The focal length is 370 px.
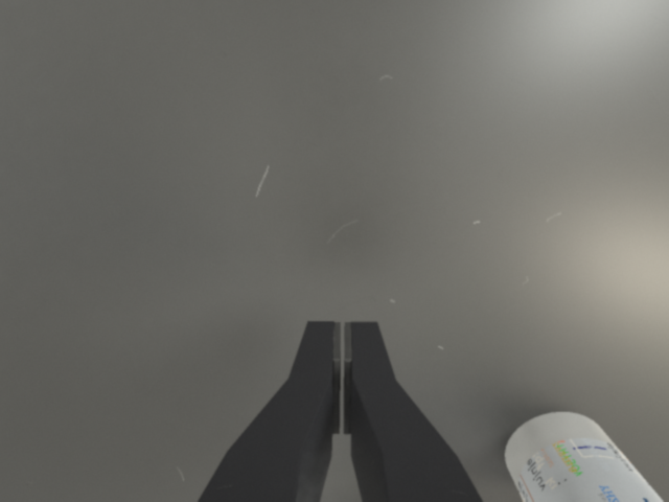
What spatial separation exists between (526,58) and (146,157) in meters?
0.139

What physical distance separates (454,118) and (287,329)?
0.347 feet

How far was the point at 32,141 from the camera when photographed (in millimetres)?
139

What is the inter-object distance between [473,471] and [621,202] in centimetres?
13.6

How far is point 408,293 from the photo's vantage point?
15.1cm

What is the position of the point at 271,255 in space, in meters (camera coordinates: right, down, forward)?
(-0.026, 0.002, 0.149)

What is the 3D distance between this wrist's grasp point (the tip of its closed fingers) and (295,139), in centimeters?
7.9

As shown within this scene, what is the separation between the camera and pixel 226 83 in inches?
5.12

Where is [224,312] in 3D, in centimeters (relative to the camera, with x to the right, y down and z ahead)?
(-4.7, 2.6, 15.8)

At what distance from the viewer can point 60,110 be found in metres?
0.135

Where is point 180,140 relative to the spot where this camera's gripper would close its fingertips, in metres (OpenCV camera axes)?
(-0.059, -0.070, 0.033)

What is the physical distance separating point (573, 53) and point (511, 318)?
0.098 meters

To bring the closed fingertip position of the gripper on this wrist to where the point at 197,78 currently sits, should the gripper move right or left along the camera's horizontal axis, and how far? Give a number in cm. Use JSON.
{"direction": "left", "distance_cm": 5.1}

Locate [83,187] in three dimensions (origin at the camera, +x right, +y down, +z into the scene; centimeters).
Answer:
(-9.8, -2.5, 14.4)

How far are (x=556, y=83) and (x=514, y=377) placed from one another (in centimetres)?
11.7

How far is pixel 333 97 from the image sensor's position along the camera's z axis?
130 mm

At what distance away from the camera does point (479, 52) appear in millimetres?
124

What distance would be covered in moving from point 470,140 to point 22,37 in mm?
161

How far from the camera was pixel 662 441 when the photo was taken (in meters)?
0.168

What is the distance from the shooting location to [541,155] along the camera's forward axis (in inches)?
5.23

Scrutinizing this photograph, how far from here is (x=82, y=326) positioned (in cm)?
16.3
